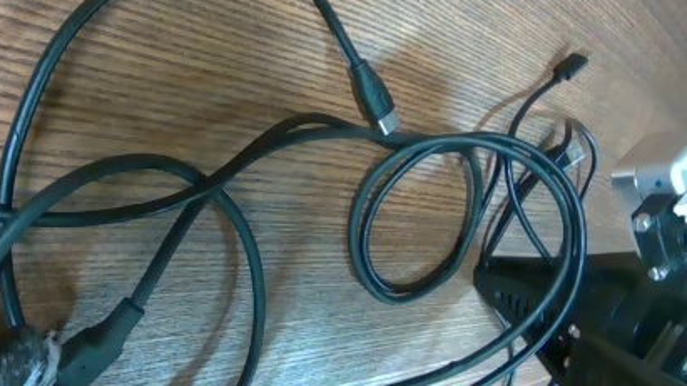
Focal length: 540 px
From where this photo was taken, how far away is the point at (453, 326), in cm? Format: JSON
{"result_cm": 29.6}
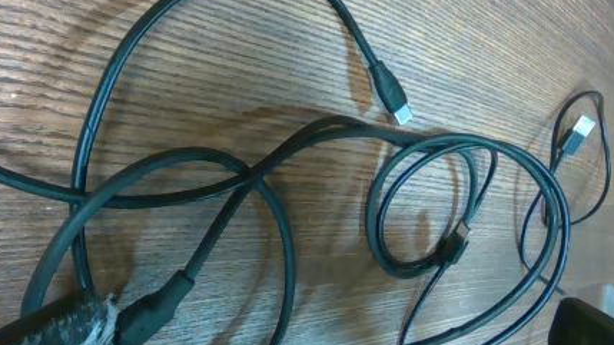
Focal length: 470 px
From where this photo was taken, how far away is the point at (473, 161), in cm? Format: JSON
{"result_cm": 25.2}
